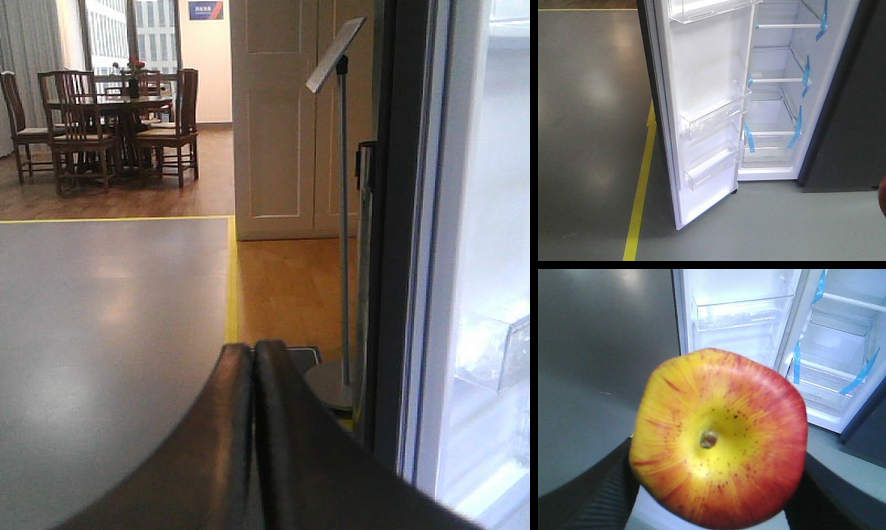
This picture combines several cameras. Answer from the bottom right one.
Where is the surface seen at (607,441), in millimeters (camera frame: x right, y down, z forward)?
(-493, 244, 1287)

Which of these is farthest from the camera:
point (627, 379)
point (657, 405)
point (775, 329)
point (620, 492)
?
point (627, 379)

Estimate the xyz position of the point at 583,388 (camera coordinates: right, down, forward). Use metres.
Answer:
(-0.705, -0.013, 1.491)

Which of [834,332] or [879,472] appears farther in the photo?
[834,332]

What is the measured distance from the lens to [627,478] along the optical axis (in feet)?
0.270

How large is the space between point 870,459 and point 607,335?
165.5 cm

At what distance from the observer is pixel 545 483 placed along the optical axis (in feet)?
3.804

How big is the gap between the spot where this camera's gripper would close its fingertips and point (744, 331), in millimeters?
791

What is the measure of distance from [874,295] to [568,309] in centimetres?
191.3

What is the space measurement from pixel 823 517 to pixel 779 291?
80.0 cm

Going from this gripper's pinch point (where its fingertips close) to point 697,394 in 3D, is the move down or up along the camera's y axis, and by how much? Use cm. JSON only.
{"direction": "up", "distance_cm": 2.8}

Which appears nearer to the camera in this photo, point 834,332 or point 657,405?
point 657,405

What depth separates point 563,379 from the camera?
1532 mm

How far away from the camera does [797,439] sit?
9.5 cm

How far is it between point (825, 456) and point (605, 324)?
157.7 cm

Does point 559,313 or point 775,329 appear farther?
point 559,313

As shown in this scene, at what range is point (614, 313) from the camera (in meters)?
1.927

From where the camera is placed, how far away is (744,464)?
95mm

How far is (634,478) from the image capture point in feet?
0.270

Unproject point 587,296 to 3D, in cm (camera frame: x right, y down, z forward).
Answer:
(-94.1, -71.6, 205.3)

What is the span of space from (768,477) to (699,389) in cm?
3.9

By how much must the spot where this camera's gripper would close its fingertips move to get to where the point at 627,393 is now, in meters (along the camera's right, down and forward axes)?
(-0.455, -0.016, 1.350)

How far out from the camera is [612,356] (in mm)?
1651

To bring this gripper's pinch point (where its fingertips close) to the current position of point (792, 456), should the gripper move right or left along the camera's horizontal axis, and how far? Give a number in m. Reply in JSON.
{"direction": "right", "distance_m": 0.028}

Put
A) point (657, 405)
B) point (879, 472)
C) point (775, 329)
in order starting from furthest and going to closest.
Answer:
point (879, 472) → point (775, 329) → point (657, 405)

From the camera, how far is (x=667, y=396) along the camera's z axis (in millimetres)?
97

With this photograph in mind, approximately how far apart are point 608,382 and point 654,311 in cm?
70.1
